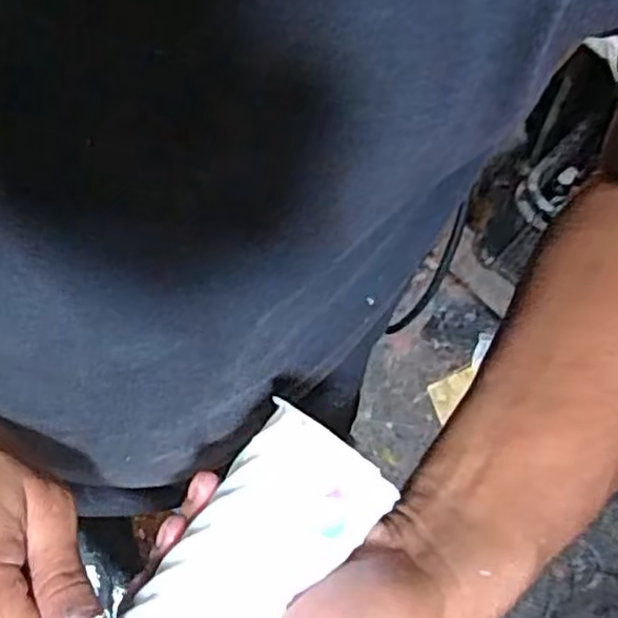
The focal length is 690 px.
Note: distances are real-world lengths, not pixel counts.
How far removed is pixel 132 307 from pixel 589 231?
0.207 m

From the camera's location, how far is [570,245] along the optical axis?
34.2cm

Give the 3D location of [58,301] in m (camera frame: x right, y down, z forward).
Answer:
(-0.085, -0.003, 0.225)

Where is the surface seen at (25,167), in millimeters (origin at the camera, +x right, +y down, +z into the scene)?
(-82, -40, 198)

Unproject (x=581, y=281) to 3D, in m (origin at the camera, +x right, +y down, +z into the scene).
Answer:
(0.106, -0.006, 0.324)

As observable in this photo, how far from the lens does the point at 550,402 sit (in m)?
0.292

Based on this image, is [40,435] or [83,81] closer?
[83,81]

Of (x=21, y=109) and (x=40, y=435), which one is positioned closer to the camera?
(x=21, y=109)

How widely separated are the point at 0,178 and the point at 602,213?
25.5 centimetres

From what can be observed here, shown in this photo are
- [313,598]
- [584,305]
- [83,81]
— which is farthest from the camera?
[584,305]

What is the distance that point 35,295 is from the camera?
8.81 inches

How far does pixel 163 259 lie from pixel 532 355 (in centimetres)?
16.2

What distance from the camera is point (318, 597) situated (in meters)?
0.221

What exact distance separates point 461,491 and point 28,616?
16.7cm

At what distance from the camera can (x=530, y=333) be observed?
0.315 meters

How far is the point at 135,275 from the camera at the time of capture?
224mm

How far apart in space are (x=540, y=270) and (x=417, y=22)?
182mm

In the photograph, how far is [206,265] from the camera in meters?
0.223

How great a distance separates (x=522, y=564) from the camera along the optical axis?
24.9 centimetres

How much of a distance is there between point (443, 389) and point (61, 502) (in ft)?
4.179

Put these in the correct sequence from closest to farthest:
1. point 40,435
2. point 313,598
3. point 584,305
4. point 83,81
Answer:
point 83,81 < point 313,598 < point 40,435 < point 584,305

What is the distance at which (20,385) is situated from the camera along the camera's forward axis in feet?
0.802
